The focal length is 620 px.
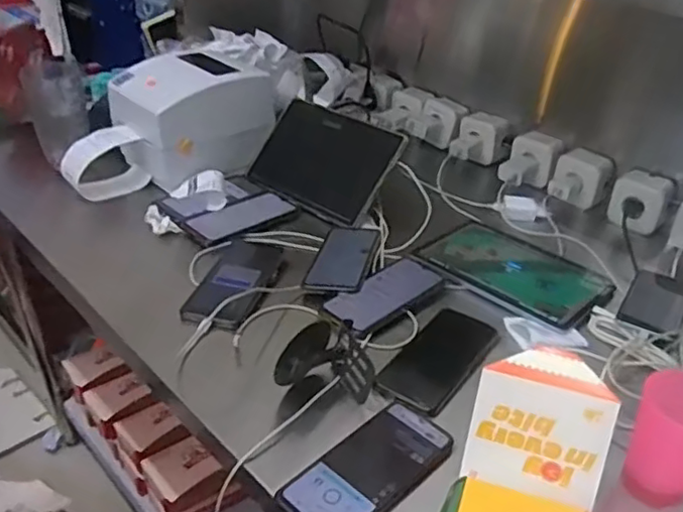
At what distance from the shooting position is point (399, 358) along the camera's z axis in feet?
2.330

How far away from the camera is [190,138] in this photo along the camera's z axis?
1.054 metres

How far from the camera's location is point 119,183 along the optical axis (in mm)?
1085

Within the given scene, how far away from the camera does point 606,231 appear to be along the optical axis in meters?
1.092

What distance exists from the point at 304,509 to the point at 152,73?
0.815 metres

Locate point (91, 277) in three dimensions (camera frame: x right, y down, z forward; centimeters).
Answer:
(-43.8, 4.2, 111.9)

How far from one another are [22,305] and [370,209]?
3.745 ft

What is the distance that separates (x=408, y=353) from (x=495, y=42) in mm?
997

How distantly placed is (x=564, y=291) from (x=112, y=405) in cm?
109.6

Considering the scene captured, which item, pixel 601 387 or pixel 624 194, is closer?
pixel 601 387

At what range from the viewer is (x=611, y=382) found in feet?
2.190

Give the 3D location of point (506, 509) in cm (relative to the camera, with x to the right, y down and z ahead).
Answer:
(12.2, 18.7, 43.5)

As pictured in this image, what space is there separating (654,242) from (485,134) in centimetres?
38.6

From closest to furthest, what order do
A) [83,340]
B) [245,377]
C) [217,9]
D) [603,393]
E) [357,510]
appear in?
[603,393] < [357,510] < [245,377] < [217,9] < [83,340]

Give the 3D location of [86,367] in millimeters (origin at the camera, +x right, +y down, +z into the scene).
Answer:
(-644, 288, 1597)

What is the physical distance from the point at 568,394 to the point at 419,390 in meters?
0.233

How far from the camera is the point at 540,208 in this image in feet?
3.469

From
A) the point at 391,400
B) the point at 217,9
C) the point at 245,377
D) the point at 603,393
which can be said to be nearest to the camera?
the point at 603,393

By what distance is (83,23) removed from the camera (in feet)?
5.691

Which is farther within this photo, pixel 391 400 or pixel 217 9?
pixel 217 9

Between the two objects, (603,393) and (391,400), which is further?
(391,400)

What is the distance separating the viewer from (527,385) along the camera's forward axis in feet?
1.557

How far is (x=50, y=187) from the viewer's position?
137.3 cm
